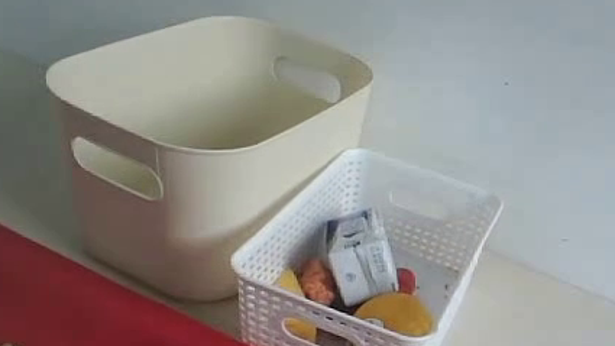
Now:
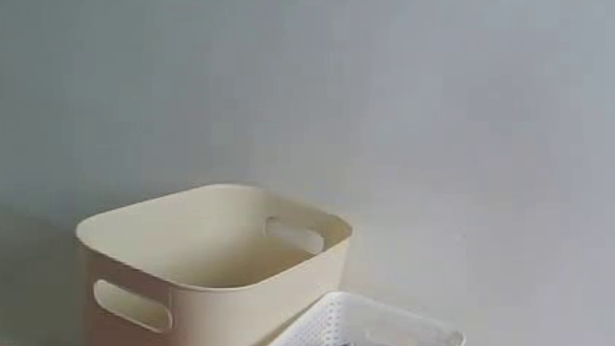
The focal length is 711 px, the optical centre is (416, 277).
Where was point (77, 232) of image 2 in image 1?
[47, 79]
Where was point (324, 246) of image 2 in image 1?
[342, 94]
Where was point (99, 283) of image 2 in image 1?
[77, 140]
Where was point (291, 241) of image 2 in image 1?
[304, 86]
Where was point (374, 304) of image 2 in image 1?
[398, 164]
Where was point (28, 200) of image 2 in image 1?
[11, 35]
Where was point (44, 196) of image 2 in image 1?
[28, 29]
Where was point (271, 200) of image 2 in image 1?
[280, 37]
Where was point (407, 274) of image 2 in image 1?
[436, 127]
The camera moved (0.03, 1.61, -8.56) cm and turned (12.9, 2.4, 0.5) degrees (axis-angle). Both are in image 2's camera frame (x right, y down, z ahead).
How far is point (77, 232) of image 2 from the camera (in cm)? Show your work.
Same point in image 1: (47, 79)
Lens distortion: small
With the camera's turn undone = (47, 79) rotated by (-12.9, -2.4, -0.5) degrees = (21, 245)
Shift in x = 21 − 77 = -56 px
Pixels from centre = 21 − 416 = -395 px
Depth = (focal length × move right − pixels from centre × move ahead) ÷ shift = (711 × 0.03 − (-395) × (-8.56)) ÷ (-56) = (21.33 − 3381.2) ÷ (-56) = -3359.87 ÷ (-56) = 60.0 cm
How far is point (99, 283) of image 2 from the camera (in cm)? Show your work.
Same point in image 1: (77, 140)
Lens distortion: small
With the camera's turn undone = (77, 140) rotated by (-12.9, -2.4, -0.5) degrees = (45, 304)
Shift in x = 45 − 99 = -54 px
Pixels from centre = 45 − 416 = -371 px
Depth = (focal length × move right − pixels from centre × move ahead) ÷ shift = (711 × 0.03 − (-371) × (-8.56)) ÷ (-54) = (21.33 − 3175.76) ÷ (-54) = -3154.43 ÷ (-54) = 58.4 cm
